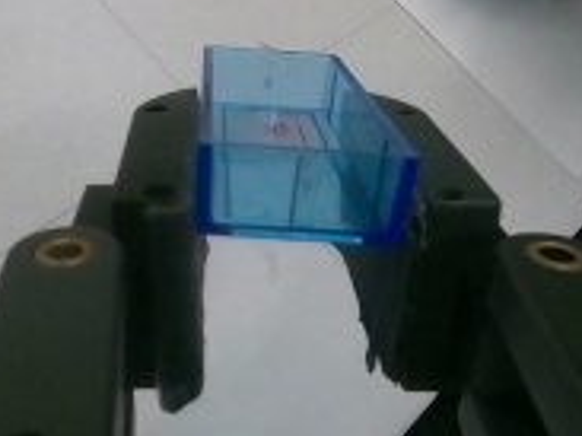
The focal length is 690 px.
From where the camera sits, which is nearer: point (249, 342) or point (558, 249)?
point (558, 249)

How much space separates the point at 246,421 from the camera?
182mm

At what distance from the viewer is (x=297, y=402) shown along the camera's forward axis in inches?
7.46

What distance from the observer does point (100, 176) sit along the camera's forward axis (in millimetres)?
198

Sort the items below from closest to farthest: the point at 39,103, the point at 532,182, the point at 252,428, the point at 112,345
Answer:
the point at 112,345
the point at 252,428
the point at 39,103
the point at 532,182

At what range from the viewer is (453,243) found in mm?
92

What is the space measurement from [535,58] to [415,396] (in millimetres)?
162

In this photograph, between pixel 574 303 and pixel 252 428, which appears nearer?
pixel 574 303

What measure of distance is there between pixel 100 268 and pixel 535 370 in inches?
1.86

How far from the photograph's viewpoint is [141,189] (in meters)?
0.088

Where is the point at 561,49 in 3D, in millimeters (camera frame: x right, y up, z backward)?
(114, 72, -304)

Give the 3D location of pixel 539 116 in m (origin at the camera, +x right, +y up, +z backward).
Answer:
(0.096, 0.040, -0.279)

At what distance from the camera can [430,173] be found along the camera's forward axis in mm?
99

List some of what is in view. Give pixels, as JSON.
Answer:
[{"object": "blue stamp cap", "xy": [303, 147]}]

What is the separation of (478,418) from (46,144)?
151mm

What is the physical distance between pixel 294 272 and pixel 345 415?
1.71 inches

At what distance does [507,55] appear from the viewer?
0.289 m

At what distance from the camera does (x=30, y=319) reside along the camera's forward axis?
0.067 metres
